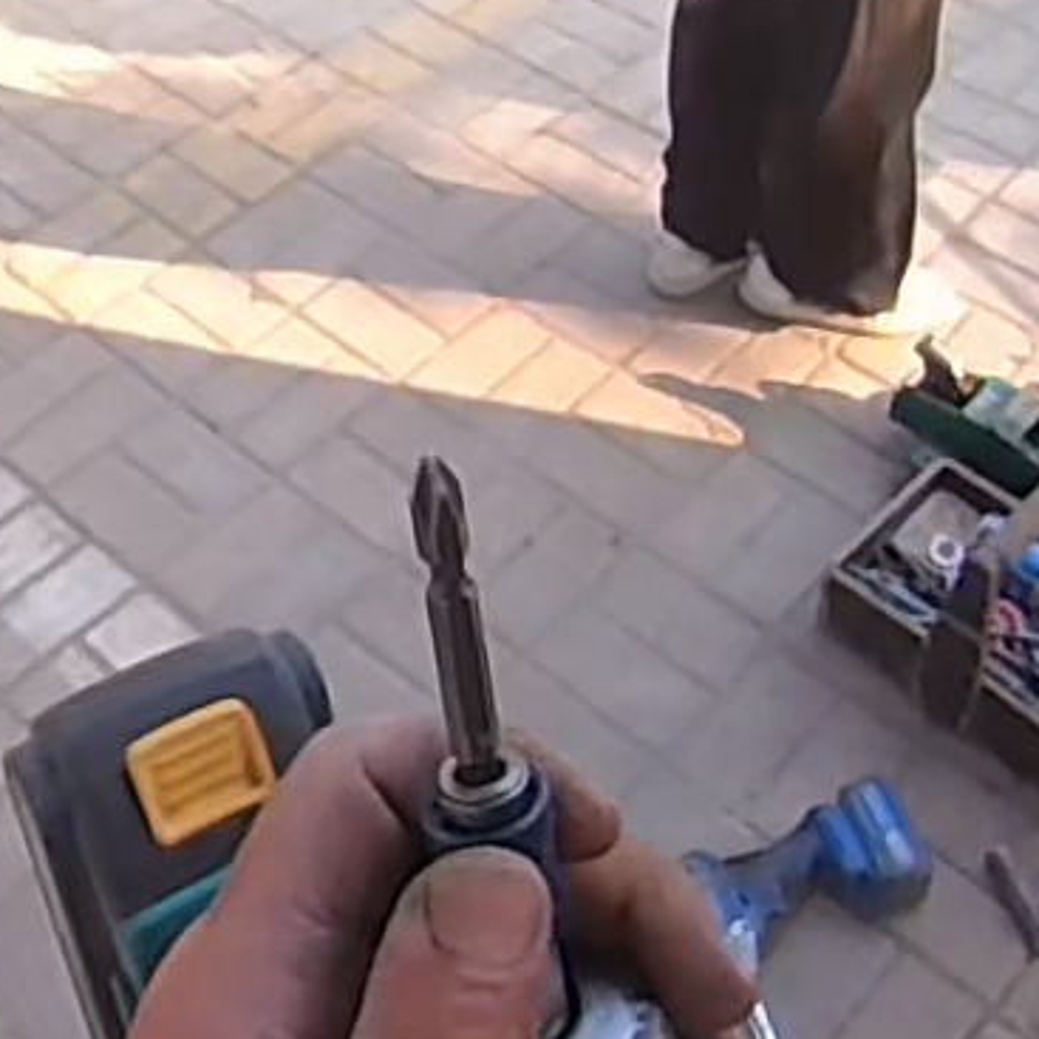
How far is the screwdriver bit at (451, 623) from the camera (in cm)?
21.2
